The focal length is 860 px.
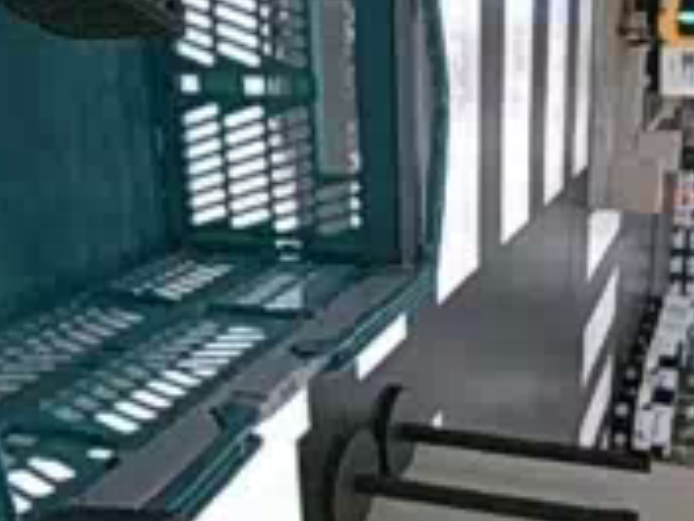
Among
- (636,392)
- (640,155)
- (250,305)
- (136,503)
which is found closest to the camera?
(136,503)

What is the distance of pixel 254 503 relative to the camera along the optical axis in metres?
0.62

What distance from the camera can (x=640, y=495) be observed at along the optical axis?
2.83 meters

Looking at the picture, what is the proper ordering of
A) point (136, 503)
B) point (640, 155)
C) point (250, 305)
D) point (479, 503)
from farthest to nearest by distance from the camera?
point (640, 155) > point (479, 503) > point (250, 305) > point (136, 503)

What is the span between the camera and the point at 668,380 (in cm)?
990.8

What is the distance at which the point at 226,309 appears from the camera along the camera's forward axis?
1.343 ft

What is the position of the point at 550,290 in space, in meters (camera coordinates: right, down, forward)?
(1.309, 0.190, 5.380)

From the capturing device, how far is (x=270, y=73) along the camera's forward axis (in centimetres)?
45.4

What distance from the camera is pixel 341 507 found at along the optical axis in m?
2.59

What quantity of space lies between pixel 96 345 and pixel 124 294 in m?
0.07

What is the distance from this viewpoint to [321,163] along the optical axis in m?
0.46

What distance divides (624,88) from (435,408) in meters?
4.75

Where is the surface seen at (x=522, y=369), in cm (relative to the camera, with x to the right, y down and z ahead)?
(102.1, 63.1, 487.0)

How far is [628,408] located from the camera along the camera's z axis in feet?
30.20

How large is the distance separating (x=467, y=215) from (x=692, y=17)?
380.8 cm

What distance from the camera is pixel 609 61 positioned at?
21.210 feet

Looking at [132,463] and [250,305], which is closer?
[132,463]

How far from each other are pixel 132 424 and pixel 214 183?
7.96 inches

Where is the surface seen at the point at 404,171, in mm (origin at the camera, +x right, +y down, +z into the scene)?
(29, -44, 425)

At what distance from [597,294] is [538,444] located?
494.7cm

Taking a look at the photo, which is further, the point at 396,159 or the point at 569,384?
the point at 569,384

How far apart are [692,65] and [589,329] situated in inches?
128.47

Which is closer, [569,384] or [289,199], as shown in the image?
[289,199]
